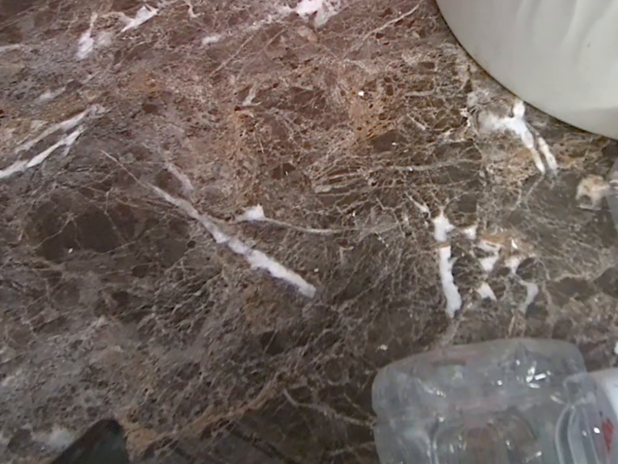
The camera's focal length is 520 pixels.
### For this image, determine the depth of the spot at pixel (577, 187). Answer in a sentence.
The distance between the lens and the spot at pixel (577, 187) is 0.208 meters.

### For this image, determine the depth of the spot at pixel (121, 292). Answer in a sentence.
The distance between the lens and the spot at pixel (121, 292) is 0.223 meters.

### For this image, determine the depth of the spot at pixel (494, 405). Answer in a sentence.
The distance between the lens and the spot at pixel (494, 405) is 0.133 meters.

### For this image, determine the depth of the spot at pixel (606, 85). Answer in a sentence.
The distance between the lens and the spot at pixel (606, 85) is 0.178 meters.

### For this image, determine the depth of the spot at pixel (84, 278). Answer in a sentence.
The distance between the lens and the spot at pixel (84, 278) is 0.227 meters.

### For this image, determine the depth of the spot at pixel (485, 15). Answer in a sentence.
The distance between the lens and the spot at pixel (485, 15) is 0.200 meters.

